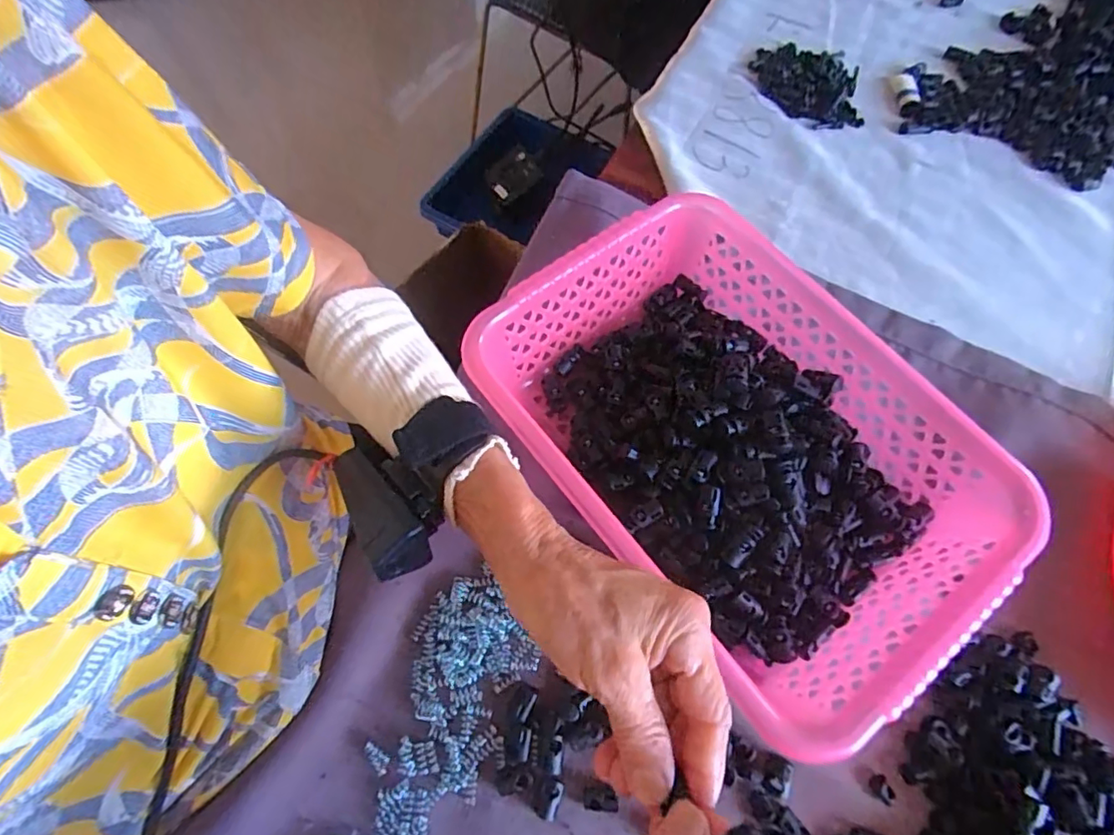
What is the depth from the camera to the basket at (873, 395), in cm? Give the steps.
Edges: (548, 265), (948, 665)
True size across the view ~ 36.7 cm
Apparent size = sqrt((948 - 548)**2 + (665 - 265)**2) = 566 px
Focal length ~ 560 px
Depth = focal length * true size / apparent size = 560 * 36.7 / 566 = 36.3 cm
